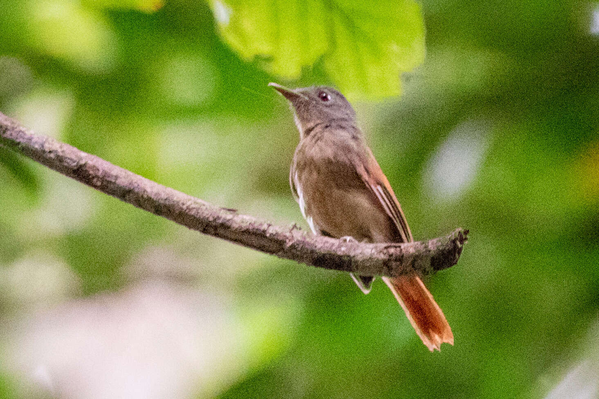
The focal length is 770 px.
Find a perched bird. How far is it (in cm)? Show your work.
Pixel: (353, 196)
Opposite edges: (274, 83), (438, 348)
Size in the image = √((438 − 274)² + (348 − 83)²) = 312 px
Real size ≈ 16.0 cm
Depth = focal length × real size / size in the image = 770 × 16.0 / 312 = 39.5 cm
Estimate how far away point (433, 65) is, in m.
0.40
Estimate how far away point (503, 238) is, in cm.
39.7
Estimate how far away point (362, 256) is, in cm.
33.8
